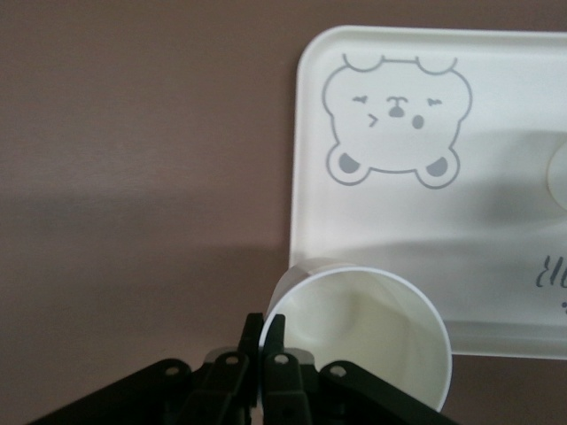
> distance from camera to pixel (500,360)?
0.254 m.
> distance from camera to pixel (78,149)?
0.249 m.
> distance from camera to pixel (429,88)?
0.236 m.
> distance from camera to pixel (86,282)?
0.258 m.
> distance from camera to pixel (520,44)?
0.230 m.
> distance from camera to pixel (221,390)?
0.098 m.
